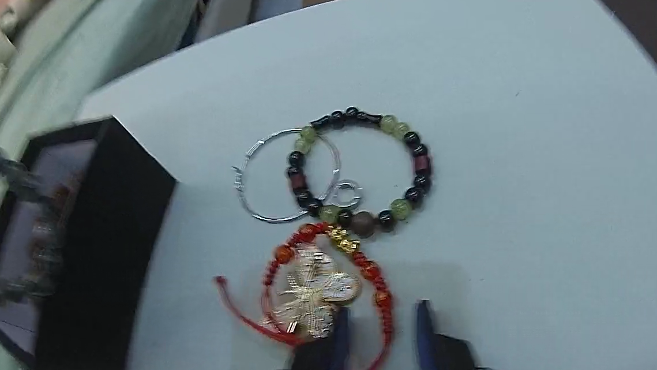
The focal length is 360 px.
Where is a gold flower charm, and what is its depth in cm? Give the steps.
Location: (319, 287)
Opposite edges: (283, 329), (333, 261)
Size in the image = √((333 - 283)² + (329 - 261)²) = 84 px
True size ≈ 3.4 cm
Distance = focal length · true size / size in the image = 360 · 3.4 / 84 = 14.6 cm
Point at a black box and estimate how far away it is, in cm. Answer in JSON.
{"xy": [133, 204], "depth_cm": 13.8}
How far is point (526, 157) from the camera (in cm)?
15.1
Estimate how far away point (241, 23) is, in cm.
78.2
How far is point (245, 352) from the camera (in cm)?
13.3
